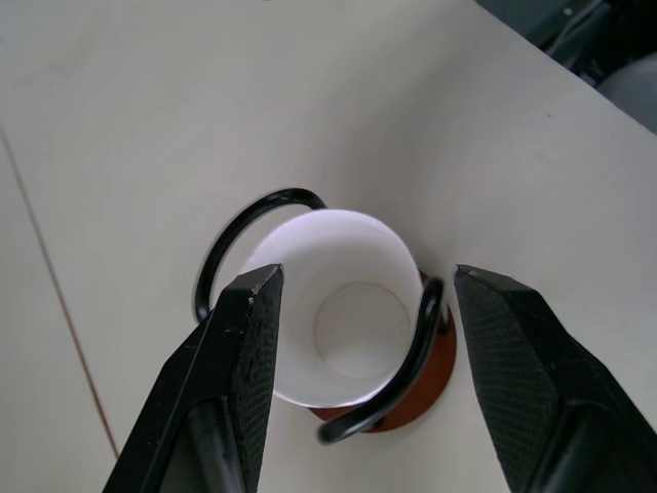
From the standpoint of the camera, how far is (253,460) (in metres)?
0.07

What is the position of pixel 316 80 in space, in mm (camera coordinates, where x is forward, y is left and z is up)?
(308, 9, 127)

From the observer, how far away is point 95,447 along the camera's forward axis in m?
0.26

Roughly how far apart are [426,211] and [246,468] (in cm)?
20.9

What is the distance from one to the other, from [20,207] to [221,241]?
0.946 ft

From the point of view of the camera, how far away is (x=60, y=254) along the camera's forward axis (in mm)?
314

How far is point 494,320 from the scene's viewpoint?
0.263 feet

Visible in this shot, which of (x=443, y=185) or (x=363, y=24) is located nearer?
(x=443, y=185)

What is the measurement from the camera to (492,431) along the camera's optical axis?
0.275 feet

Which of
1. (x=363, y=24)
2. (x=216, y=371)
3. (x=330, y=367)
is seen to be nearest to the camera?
(x=216, y=371)

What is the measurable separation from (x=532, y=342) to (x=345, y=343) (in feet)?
0.58

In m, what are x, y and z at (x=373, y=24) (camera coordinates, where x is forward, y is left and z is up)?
(0.314, -0.035, 0.175)

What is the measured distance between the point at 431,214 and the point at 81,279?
258mm

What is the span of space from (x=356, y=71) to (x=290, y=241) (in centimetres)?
18.6

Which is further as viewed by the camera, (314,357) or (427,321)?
(314,357)

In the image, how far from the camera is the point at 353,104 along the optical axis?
0.29 m

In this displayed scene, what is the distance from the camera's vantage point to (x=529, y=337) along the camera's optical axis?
0.07 meters

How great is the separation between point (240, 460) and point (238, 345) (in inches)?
0.76

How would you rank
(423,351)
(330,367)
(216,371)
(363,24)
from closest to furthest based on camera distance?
(216,371) → (423,351) → (330,367) → (363,24)

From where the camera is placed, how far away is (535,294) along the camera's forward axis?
75 mm

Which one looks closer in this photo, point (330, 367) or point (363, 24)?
point (330, 367)

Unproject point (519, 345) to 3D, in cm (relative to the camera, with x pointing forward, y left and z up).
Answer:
(6.9, -3.3, -1.7)

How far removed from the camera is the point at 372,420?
130 mm
